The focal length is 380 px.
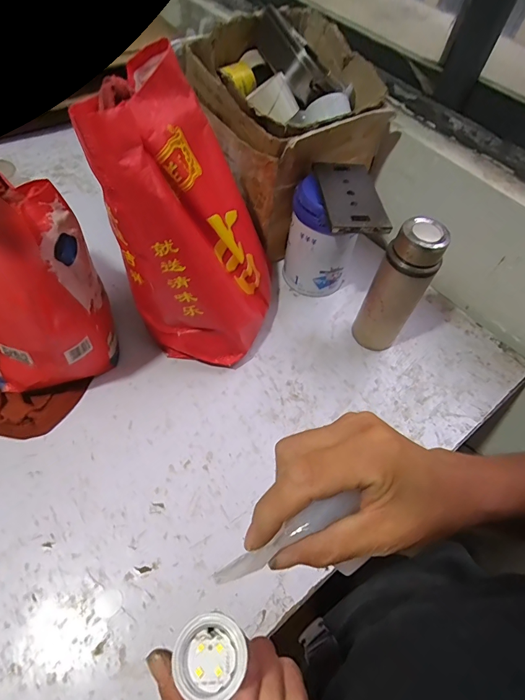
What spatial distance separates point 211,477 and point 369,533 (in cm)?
39.8

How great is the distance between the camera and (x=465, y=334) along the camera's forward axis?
73.6 centimetres

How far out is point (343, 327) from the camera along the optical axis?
2.383ft

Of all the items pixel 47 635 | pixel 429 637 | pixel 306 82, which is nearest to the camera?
pixel 429 637

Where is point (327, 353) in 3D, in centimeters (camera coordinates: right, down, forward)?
(11.6, 0.6, 67.5)

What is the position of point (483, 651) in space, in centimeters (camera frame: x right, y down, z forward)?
(12.7, 17.3, 21.6)

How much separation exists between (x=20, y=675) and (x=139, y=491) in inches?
8.54

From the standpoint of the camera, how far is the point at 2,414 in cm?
55.2

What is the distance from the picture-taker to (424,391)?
0.657m

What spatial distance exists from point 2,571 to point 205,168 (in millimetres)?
594

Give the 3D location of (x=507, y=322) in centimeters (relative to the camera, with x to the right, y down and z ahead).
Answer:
(47.3, -5.3, 72.5)

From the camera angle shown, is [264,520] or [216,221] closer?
[264,520]

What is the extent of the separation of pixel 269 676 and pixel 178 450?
1.262 feet

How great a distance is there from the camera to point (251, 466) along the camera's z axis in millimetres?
563

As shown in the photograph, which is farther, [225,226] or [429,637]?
[225,226]

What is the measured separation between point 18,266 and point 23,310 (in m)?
0.051

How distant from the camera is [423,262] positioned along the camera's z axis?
1.718ft

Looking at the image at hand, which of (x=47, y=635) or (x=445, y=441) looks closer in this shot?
(x=47, y=635)

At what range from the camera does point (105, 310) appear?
575mm

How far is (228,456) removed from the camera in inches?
22.32

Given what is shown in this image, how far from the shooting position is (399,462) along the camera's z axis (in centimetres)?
17.9

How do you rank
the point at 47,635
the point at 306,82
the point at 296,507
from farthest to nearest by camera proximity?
the point at 306,82
the point at 47,635
the point at 296,507

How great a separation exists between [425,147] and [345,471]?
0.727m
